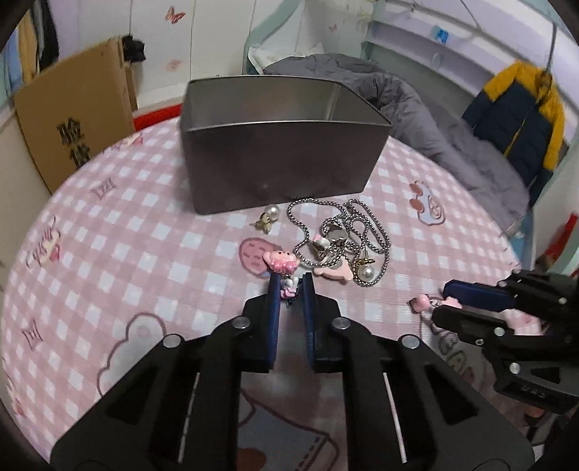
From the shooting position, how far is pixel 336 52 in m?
1.434

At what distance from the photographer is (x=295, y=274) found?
13.7 cm

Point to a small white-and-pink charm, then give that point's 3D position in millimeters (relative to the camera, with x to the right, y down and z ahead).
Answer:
(289, 287), at (0, 30, 129)

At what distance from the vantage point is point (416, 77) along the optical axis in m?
1.280

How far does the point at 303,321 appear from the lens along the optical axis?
12.1 centimetres

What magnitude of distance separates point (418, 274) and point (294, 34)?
5.915 feet

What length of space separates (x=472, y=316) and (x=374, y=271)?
0.251 feet

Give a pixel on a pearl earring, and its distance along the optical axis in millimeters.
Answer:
(270,214), 154 millimeters

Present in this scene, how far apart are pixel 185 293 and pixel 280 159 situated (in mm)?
99

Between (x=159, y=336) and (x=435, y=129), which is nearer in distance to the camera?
(x=159, y=336)

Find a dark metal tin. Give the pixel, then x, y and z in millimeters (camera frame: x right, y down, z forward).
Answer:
[282, 170], at (-4, -42, 142)

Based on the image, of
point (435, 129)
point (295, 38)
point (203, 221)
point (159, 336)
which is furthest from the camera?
point (295, 38)

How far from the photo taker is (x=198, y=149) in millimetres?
108

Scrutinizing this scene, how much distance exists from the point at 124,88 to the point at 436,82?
6.497 ft

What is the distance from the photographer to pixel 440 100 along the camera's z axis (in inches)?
47.92

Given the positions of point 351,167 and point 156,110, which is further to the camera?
point 156,110

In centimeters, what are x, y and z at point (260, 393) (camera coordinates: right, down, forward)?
(-1.5, 8.1, 9.4)

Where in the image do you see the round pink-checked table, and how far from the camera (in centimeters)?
(125,276), 11.4 centimeters

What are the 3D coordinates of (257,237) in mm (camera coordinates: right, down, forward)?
(-21, 1, 149)

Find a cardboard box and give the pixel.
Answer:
(74, 118)

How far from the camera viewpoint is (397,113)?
78.2cm

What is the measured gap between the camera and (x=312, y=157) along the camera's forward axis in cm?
14.0
